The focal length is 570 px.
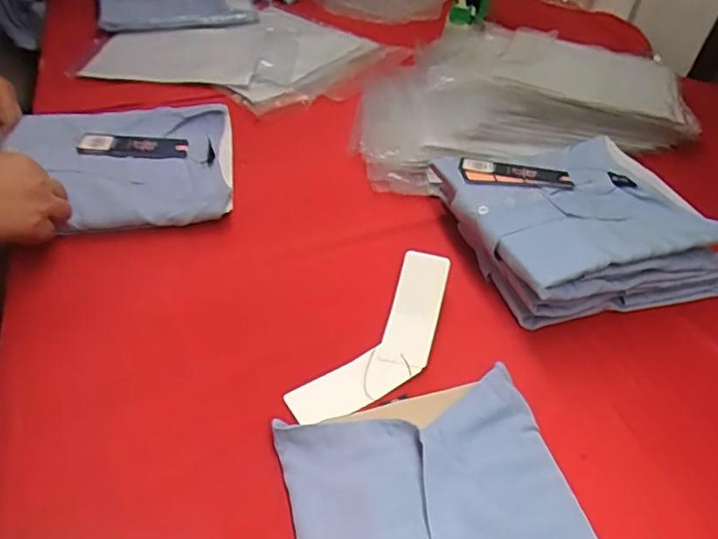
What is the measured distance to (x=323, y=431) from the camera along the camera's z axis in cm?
45.8

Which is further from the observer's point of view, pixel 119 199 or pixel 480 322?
pixel 119 199

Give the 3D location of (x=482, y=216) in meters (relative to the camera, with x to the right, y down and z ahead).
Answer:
(0.121, -0.052, 0.550)

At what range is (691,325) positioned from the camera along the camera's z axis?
1.858 ft

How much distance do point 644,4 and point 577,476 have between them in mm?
1013

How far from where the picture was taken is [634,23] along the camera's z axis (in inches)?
43.86

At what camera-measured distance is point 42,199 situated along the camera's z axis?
1.792 ft

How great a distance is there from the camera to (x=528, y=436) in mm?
472

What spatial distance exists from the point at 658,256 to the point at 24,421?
0.583 m

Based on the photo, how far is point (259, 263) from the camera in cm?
63.3

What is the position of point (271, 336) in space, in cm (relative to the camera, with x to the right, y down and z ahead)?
(-8.3, 6.4, 55.0)

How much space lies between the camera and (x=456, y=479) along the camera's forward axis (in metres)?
0.437

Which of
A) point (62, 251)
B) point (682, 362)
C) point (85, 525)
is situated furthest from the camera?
point (62, 251)

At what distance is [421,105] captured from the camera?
78.8 centimetres

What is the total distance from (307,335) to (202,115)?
393 mm

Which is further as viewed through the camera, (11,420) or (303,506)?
(11,420)

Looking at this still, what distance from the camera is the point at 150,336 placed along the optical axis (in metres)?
0.560

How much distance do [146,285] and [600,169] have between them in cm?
52.3

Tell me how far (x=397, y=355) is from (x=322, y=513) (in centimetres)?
16.0

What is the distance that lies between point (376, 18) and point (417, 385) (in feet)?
3.175

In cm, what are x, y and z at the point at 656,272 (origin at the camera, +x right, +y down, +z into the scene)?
(29.8, 0.3, 55.5)

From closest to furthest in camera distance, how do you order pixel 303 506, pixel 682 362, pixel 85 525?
pixel 303 506 < pixel 85 525 < pixel 682 362

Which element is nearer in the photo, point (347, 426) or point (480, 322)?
point (347, 426)
